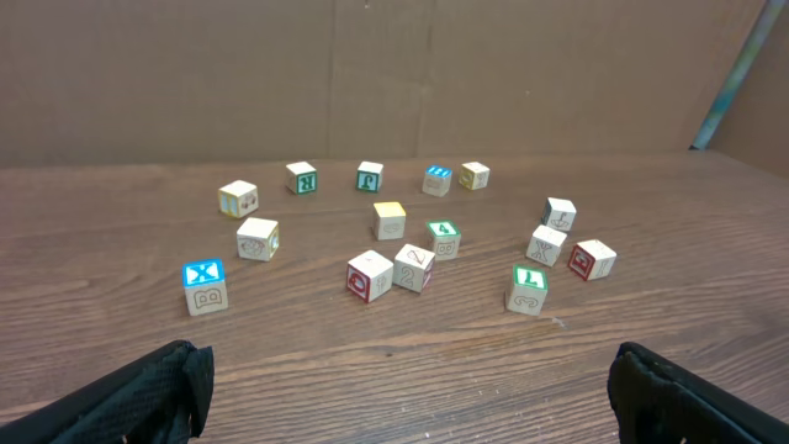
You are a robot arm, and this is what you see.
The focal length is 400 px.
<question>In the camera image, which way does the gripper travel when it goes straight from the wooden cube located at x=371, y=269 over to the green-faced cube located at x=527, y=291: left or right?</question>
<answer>Right.</answer>
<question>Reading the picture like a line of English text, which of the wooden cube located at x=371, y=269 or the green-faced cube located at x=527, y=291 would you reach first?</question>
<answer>The wooden cube.</answer>
